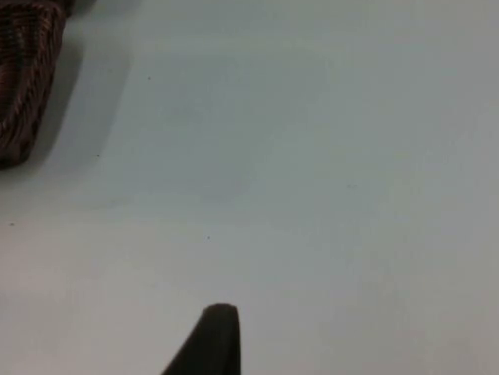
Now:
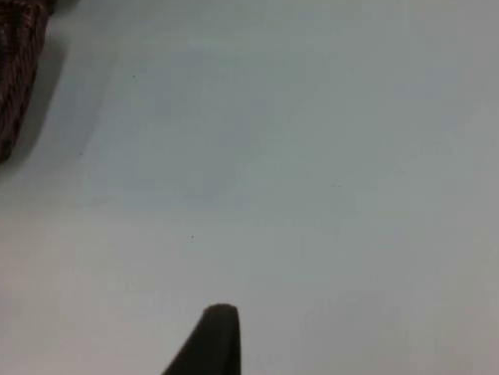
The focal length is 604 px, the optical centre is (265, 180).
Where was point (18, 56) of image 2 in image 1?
[36, 59]
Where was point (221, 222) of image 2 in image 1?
[237, 223]
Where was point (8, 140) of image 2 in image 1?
[26, 142]
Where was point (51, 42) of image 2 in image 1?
[67, 44]
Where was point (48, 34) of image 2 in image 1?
[64, 36]
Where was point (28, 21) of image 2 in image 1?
[45, 24]
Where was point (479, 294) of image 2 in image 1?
[498, 295]
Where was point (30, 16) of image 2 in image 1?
[47, 19]
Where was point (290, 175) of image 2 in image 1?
[306, 176]
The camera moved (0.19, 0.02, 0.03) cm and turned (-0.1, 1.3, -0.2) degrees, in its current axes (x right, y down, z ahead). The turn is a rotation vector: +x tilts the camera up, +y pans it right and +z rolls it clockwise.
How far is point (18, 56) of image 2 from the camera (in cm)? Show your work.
Match in image 1: (36, 59)
Lens distortion: small
Corrected for the turn = (36, 59) rotated by (0.1, -1.3, 0.2) degrees = (21, 56)
Disparity in x = 21 - 18 = 3 px, too small to triangulate
Depth ≈ 51.6 cm
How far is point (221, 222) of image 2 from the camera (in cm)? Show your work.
Match in image 1: (237, 223)
Lens distortion: small
Corrected for the turn = (237, 223) rotated by (0.1, -1.3, 0.2) degrees = (223, 222)
Disparity in x = 223 - 221 = 2 px, too small to triangulate
Depth ≈ 47.4 cm
